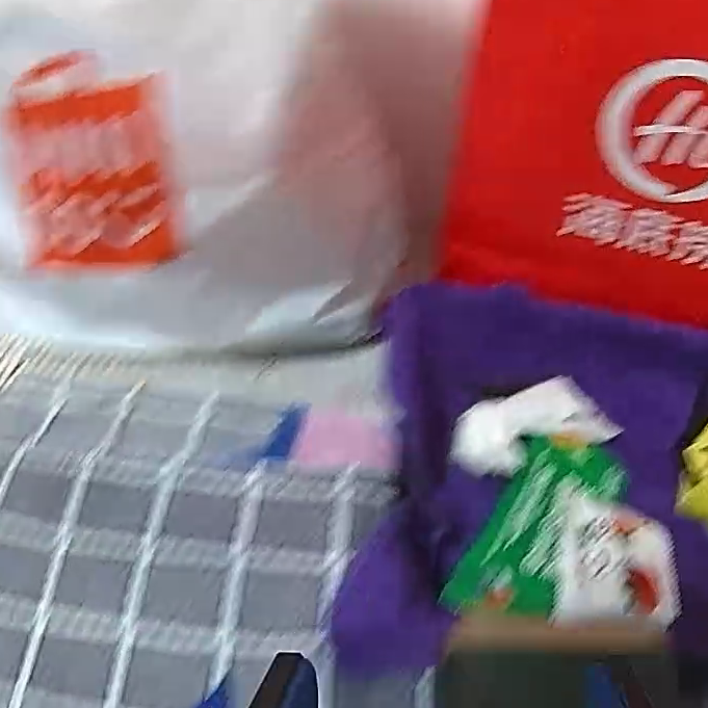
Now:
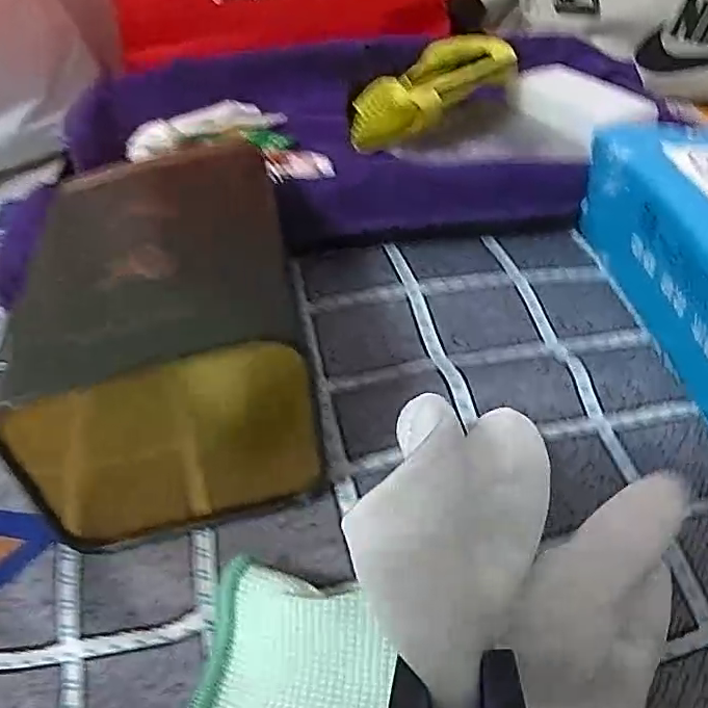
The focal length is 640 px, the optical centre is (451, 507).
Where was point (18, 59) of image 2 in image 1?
[335, 233]
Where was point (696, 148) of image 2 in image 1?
out of view
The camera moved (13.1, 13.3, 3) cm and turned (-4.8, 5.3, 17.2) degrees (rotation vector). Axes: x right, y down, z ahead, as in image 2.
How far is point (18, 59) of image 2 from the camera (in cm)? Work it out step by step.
In image 1: (335, 233)
Lens distortion: too large to triangulate
Depth by eye ~ 23.8 cm
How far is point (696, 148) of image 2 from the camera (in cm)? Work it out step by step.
In image 1: out of view, so can't triangulate
Depth by eye ~ 21.4 cm
